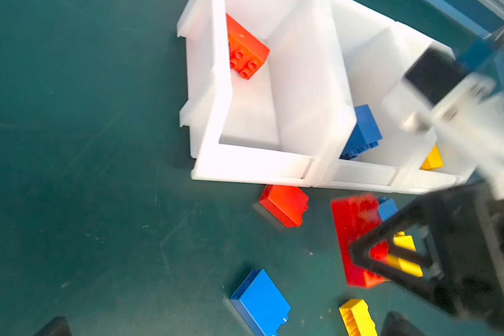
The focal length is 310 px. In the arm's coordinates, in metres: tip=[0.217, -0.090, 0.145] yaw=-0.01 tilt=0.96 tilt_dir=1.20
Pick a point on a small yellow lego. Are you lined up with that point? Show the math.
Small yellow lego: at (356, 312)
Where the gripper would land, going straight down: (126, 302)
Error right in the picture ≈ 0.200 m
Error up in the picture ≈ -0.013 m
Picture right, in the arm's axes = (cos(yaw), sin(yaw)) = (cos(-0.01), sin(-0.01)) = (1.000, -0.010)
Picture up, in the arm's axes = (-sin(yaw), cos(yaw)) = (0.010, 1.000)
Move = error right · picture right + error up · picture up = 0.200 · (1.000, -0.010) + (-0.013) · (0.010, 1.000) = (0.200, -0.015) m
Target = tip + move = (0.217, -0.090) + (0.200, -0.015) = (0.417, -0.105) m
Length of the move = √(0.200² + (-0.015)²) = 0.201 m
Lined up (within 0.02 m)? 0.201 ≥ 0.02, so no
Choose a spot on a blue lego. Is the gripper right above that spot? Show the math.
Blue lego: at (257, 299)
Where the gripper would land, going straight down: (126, 302)
Error right in the picture ≈ 0.094 m
Error up in the picture ≈ 0.000 m
Picture right, in the arm's axes = (cos(yaw), sin(yaw)) = (cos(-0.01), sin(-0.01)) = (1.000, -0.010)
Picture up, in the arm's axes = (-sin(yaw), cos(yaw)) = (0.010, 1.000)
Move = error right · picture right + error up · picture up = 0.094 · (1.000, -0.010) + 0.000 · (0.010, 1.000) = (0.094, -0.001) m
Target = tip + move = (0.217, -0.090) + (0.094, -0.001) = (0.311, -0.091) m
Length of the move = √(0.094² + (-0.001)²) = 0.094 m
Lined up (within 0.02 m)? 0.094 ≥ 0.02, so no
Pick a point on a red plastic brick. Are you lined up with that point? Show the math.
Red plastic brick: at (285, 201)
Where the gripper would land, going straight down: (126, 302)
Error right in the picture ≈ 0.126 m
Error up in the picture ≈ 0.073 m
Picture right, in the arm's axes = (cos(yaw), sin(yaw)) = (cos(-0.01), sin(-0.01)) = (1.000, -0.010)
Picture up, in the arm's axes = (-sin(yaw), cos(yaw)) = (0.010, 1.000)
Move = error right · picture right + error up · picture up = 0.126 · (1.000, -0.010) + 0.073 · (0.010, 1.000) = (0.127, 0.072) m
Target = tip + move = (0.217, -0.090) + (0.127, 0.072) = (0.344, -0.018) m
Length of the move = √(0.127² + 0.072²) = 0.146 m
Lined up (within 0.02 m)? 0.146 ≥ 0.02, so no
